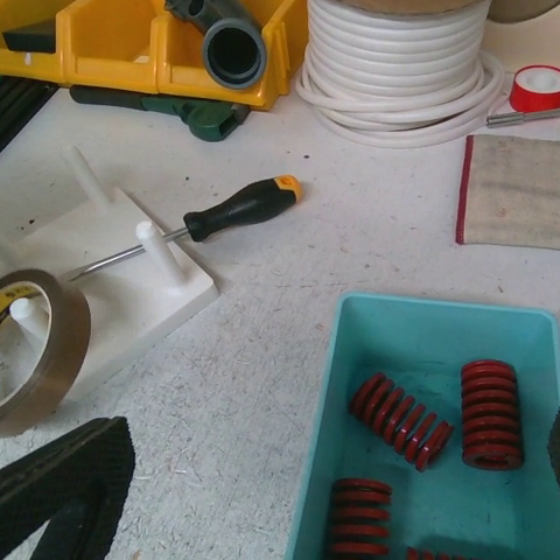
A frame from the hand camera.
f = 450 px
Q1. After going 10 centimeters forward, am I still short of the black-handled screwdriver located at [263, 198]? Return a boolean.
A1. true

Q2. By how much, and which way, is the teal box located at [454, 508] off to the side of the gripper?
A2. 6.3 centimeters right

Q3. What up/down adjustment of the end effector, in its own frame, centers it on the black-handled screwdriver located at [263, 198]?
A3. 3.1 centimeters down

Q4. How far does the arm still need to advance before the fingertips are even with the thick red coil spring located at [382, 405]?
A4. 11.9 centimeters

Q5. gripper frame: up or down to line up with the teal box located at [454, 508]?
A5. down

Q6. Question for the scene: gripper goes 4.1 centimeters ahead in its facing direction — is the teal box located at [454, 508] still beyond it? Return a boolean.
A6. true

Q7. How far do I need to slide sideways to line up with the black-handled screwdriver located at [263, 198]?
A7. 5.6 centimeters left

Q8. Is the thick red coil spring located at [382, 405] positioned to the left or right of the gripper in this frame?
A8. right

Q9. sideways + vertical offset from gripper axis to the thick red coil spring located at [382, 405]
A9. 2.6 centimeters right; 10.0 centimeters down

